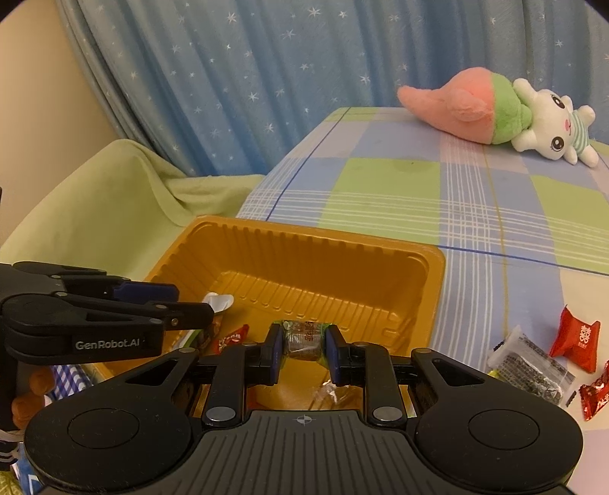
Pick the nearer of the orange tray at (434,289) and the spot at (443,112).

Going with the orange tray at (434,289).

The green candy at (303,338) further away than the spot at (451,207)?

No.

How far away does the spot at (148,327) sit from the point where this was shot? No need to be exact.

Looks like 13cm.

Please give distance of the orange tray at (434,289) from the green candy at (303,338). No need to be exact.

10cm or so.

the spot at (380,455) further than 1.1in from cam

Yes.

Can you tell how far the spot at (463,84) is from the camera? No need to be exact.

Estimated at 33cm.

